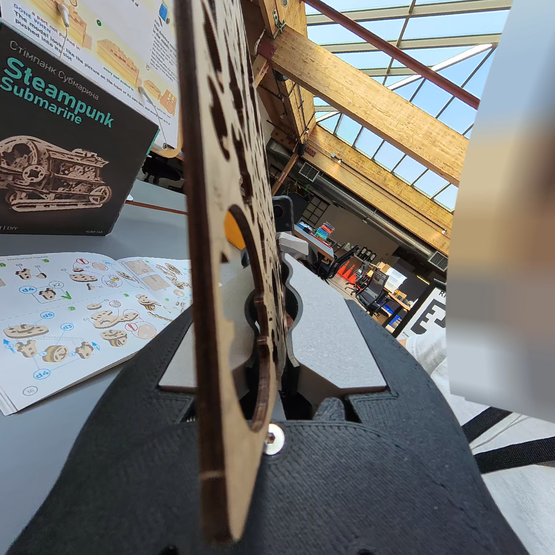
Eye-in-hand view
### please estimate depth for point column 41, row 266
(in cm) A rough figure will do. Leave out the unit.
22

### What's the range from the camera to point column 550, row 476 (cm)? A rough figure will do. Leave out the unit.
17

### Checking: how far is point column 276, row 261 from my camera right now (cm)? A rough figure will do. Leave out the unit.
12

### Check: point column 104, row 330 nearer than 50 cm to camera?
yes

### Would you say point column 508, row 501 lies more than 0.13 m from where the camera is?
yes

